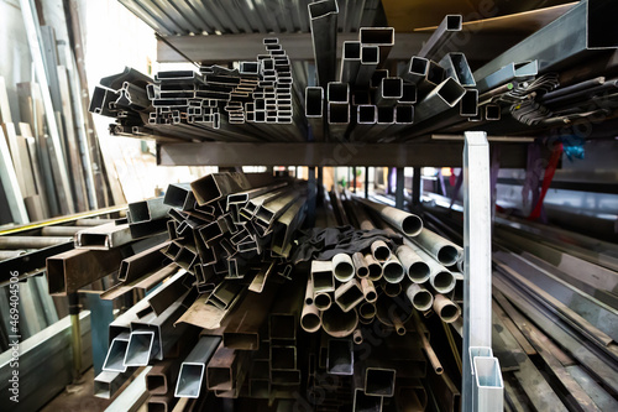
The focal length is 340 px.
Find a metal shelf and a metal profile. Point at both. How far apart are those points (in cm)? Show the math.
Metal shelf: at (328, 155), depth: about 129.8 cm
Metal profile: at (195, 368), depth: about 96.3 cm
Difference in the image plane: about 76.2 cm
Depth difference = 129.8 - 96.3 = 33.5 cm
Total distance = sqrt(difference in the image plane^2 + depth difference^2) = sqrt(76.2^2 + 33.5^2) = 83.2 cm
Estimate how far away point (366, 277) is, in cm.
85.2
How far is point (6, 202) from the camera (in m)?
1.867
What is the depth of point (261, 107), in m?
0.940
